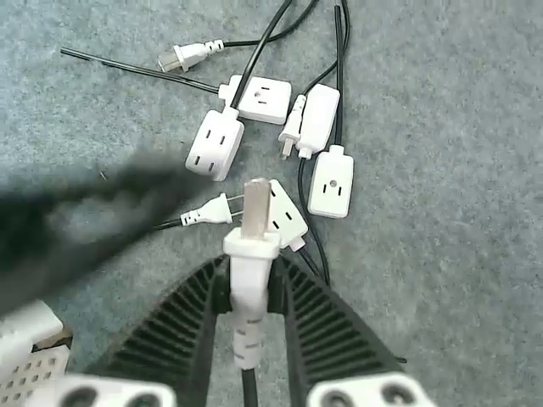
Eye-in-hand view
[INFO] front-most of the spot at [459, 25], the spot at [199, 377]: the spot at [199, 377]
[INFO] estimated depth of the spot at [380, 36]: 329mm
[INFO] the spot at [204, 31] distance to camera: 321mm
[INFO] estimated depth of the spot at [108, 314]: 295mm
[INFO] measured depth of the spot at [193, 87]: 317mm
